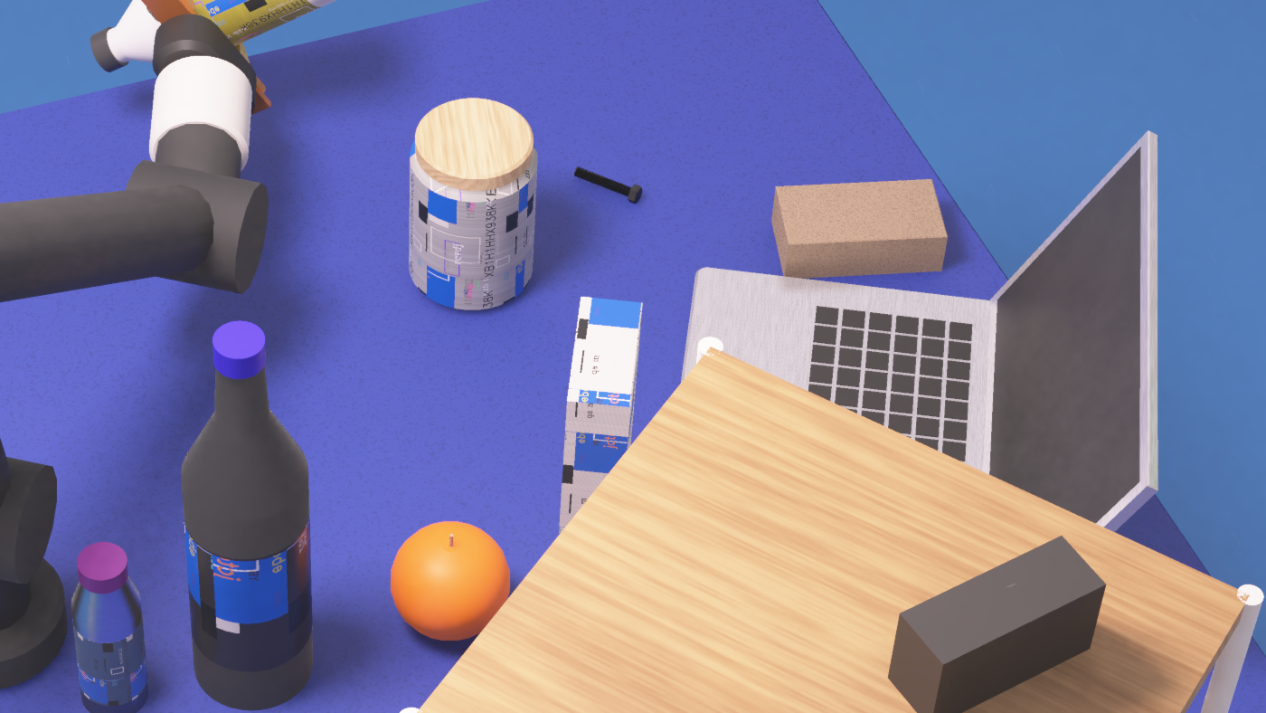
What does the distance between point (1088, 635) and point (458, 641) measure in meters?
0.825

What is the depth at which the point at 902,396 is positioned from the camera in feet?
7.456

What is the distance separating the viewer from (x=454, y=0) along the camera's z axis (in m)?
3.694

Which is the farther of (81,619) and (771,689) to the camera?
(81,619)

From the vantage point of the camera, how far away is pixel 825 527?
1.402m

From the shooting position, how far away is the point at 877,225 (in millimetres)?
2353

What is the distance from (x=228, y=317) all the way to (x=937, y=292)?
507 mm

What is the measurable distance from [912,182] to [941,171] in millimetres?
1171

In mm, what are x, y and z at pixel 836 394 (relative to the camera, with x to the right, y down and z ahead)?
(141, 26, 2271)

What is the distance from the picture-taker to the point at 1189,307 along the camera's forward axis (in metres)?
3.428

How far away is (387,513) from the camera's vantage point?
2.191m

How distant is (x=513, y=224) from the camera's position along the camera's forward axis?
2.269 m

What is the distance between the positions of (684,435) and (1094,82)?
7.564ft

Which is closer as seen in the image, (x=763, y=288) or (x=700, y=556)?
(x=700, y=556)

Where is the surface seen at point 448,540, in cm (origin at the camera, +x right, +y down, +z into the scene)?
(-11.7, 11.7, 208.6)

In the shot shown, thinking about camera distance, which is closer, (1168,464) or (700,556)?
(700,556)

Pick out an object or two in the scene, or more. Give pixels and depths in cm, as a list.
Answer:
- jar (472, 204): 223.9 cm
- bolt (610, 185): 240.6 cm

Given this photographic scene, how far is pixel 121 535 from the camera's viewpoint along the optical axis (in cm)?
216.6
